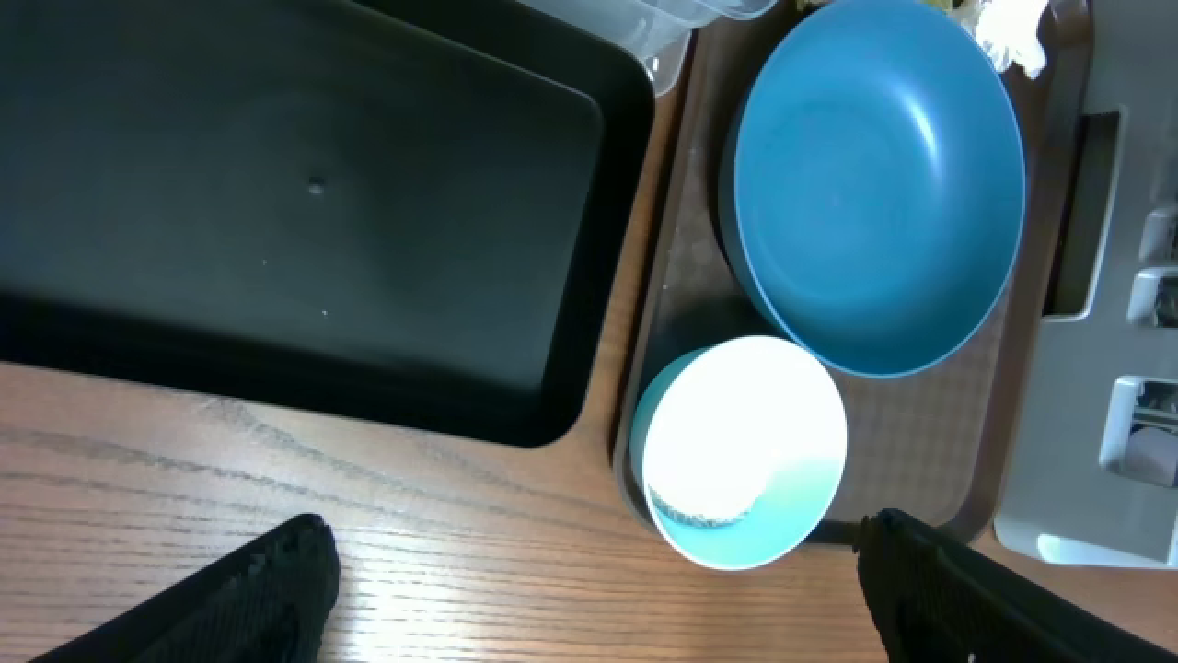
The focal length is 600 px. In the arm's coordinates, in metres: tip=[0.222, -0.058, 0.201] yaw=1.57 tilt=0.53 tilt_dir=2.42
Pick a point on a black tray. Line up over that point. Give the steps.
Black tray: pixel (321, 177)
Going straight down, the gripper lands at: (435, 375)
Error right in the picture ≈ -0.049 m
Error up in the picture ≈ 0.091 m
Picture right, in the arm's axes = (cos(yaw), sin(yaw)) = (cos(1.57), sin(1.57)) = (0.001, 1.000)
Picture up, in the arm's axes = (-sin(yaw), cos(yaw)) = (-1.000, 0.001)
Move = error right × picture right + error up × picture up = -0.049 × (0.001, 1.000) + 0.091 × (-1.000, 0.001) = (-0.091, -0.049) m
Target = tip + move = (0.222, -0.058) + (-0.091, -0.049) = (0.131, -0.107) m
Distance to move = √((-0.091)² + (-0.049)²) = 0.103 m
Already lined up (within 0.02 m)? 0.103 ≥ 0.02, so no
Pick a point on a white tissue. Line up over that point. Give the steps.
White tissue: pixel (1004, 28)
Going straight down, the gripper lands at: (435, 375)
Error right in the picture ≈ 0.332 m
Error up in the picture ≈ 0.202 m
Picture right, in the arm's axes = (cos(yaw), sin(yaw)) = (cos(1.57), sin(1.57)) = (0.001, 1.000)
Picture up, in the arm's axes = (-sin(yaw), cos(yaw)) = (-1.000, 0.001)
Move = error right × picture right + error up × picture up = 0.332 × (0.001, 1.000) + 0.202 × (-1.000, 0.001) = (-0.202, 0.332) m
Target = tip + move = (0.222, -0.058) + (-0.202, 0.332) = (0.020, 0.274) m
Distance to move = √((-0.202)² + 0.332²) = 0.389 m
Already lined up (within 0.02 m)? 0.389 ≥ 0.02, so no
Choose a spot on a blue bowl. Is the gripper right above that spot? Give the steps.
Blue bowl: pixel (873, 181)
Going straight down, the gripper lands at: (435, 375)
Error right in the picture ≈ 0.260 m
Error up in the picture ≈ 0.110 m
Picture right, in the arm's axes = (cos(yaw), sin(yaw)) = (cos(1.57), sin(1.57)) = (0.001, 1.000)
Picture up, in the arm's axes = (-sin(yaw), cos(yaw)) = (-1.000, 0.001)
Move = error right × picture right + error up × picture up = 0.260 × (0.001, 1.000) + 0.110 × (-1.000, 0.001) = (-0.110, 0.260) m
Target = tip + move = (0.222, -0.058) + (-0.110, 0.260) = (0.112, 0.202) m
Distance to move = √((-0.110)² + 0.260²) = 0.282 m
Lined up (within 0.02 m)? 0.282 ≥ 0.02, so no
